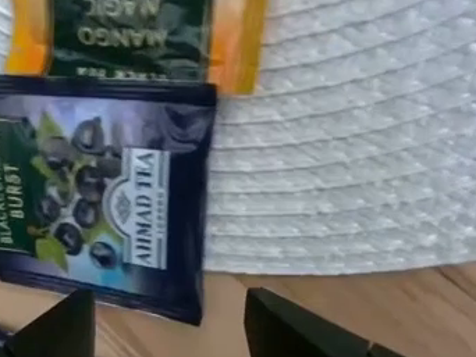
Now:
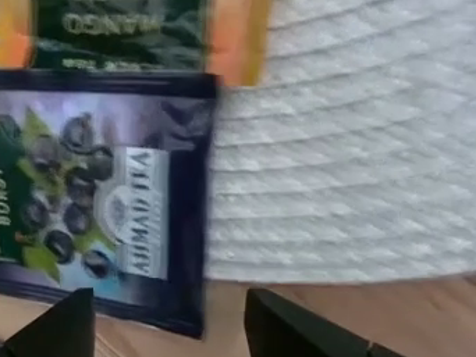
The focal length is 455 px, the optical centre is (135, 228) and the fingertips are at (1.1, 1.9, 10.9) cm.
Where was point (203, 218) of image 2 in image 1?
[202, 214]
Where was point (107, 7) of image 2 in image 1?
[117, 22]
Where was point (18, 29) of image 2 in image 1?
[36, 39]
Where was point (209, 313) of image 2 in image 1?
[206, 302]
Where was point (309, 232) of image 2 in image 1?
[297, 228]
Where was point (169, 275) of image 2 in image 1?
[169, 266]
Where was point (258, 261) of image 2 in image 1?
[250, 254]
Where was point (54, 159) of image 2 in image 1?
[67, 158]
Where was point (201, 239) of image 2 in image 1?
[199, 234]
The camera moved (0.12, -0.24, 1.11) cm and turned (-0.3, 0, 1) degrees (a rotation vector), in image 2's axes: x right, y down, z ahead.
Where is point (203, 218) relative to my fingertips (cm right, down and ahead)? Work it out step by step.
In image 1: (202, 214)
Lens distortion: small
Corrected for the turn = (202, 214) rotated by (0.3, 0, -1) degrees = (202, 210)
Shift in y = 210 - 218 = -8 px, too small to triangulate
Estimated depth ~ 11.1 cm
Right of the camera = (x - centre x) * depth / focal length = (203 - 135) * 11.1 / 455 = 1.7 cm
Down from the camera = (y - centre y) * depth / focal length = (218 - 228) * 11.1 / 455 = -0.2 cm
From the fingertips = (right, down, depth) - fingertips = (1.7, -0.2, 11.1) - (1.1, 1.9, 10.9) = (0.6, -2.1, 0.2) cm
Is that point where the fingertips would close? no
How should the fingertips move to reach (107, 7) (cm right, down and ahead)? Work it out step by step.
In image 1: (117, 22)
Lens distortion: small
Corrected for the turn = (117, 22) rotated by (0.3, 0, -1) degrees = (113, 19)
Shift in y = 19 - 7 = 12 px
Pixels from centre = 19 - 228 = -209 px
Depth = (focal length * move down - pixels from centre * move ahead) / shift = (455 * (-0.24) - (-209) * 1.11) / 12 = (-109.2 - (-231.99)) / 12 = 122.79 / 12 = 10.2 cm
Right of the camera = (x - centre x) * depth / focal length = (107 - 135) * 10.2 / 455 = -0.6 cm
Down from the camera = (y - centre y) * depth / focal length = (7 - 228) * 10.2 / 455 = -5.0 cm
From the fingertips = (right, down, depth) - fingertips = (-0.6, -5.0, 10.2) - (1.1, 1.9, 10.9) = (-1.7, -6.9, -0.7) cm
Is that point where the fingertips would close? no
